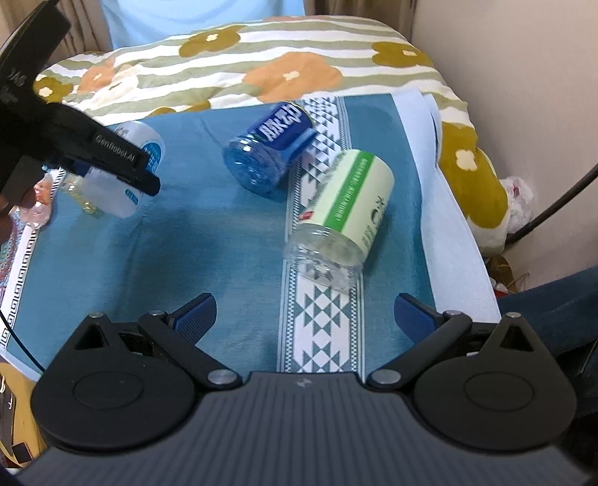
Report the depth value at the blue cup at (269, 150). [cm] The range from the camera to the blue cup at (269, 150) is 24.9 cm.
